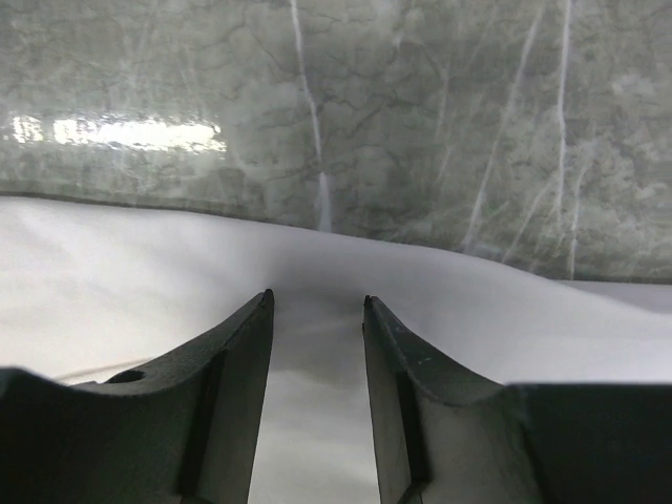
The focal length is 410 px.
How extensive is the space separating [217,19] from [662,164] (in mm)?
186

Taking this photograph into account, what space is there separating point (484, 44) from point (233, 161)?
99 mm

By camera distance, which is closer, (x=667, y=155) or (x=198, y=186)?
(x=198, y=186)

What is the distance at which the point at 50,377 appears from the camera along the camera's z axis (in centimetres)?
14.9

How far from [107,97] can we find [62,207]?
0.129 feet

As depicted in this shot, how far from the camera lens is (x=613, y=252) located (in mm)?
182

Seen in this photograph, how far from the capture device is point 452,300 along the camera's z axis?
16.0 centimetres

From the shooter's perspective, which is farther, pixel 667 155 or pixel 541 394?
pixel 667 155

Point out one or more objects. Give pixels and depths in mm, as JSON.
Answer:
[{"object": "t-shirt", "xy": [126, 273], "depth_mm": 141}]

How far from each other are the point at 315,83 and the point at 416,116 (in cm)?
3.8

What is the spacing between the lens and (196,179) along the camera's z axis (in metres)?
0.143

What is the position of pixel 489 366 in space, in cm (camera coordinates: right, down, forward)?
(6.5, 4.7, 17.1)

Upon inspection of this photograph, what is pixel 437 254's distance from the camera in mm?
154

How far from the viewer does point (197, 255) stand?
0.474ft

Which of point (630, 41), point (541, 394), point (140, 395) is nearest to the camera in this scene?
point (541, 394)

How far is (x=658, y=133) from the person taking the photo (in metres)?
0.169

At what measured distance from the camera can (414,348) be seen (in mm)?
96

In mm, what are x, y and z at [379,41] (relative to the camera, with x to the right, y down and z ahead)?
(15, -73, 140)
